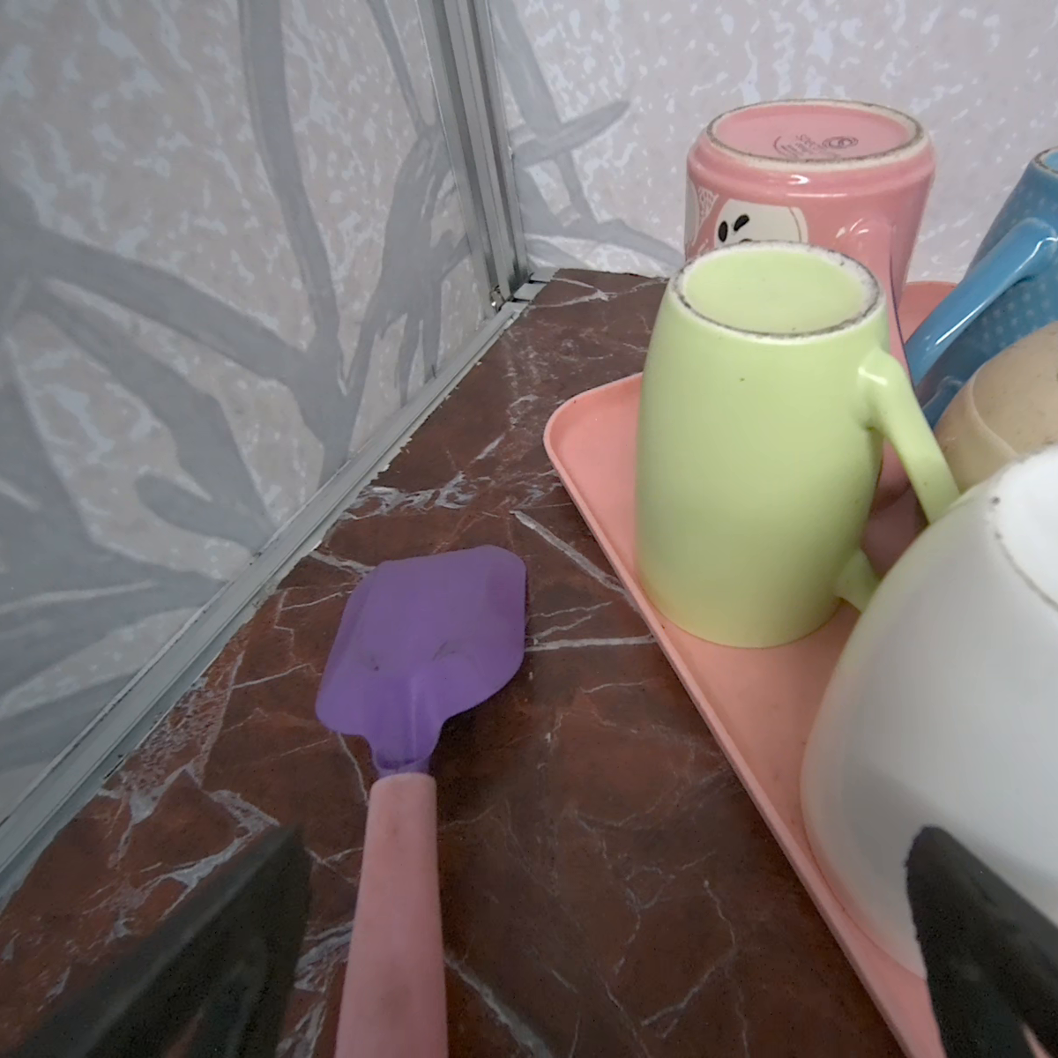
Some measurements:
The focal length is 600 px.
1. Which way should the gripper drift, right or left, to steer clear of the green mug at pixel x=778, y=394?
Left
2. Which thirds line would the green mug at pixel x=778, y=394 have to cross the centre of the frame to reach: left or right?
Left
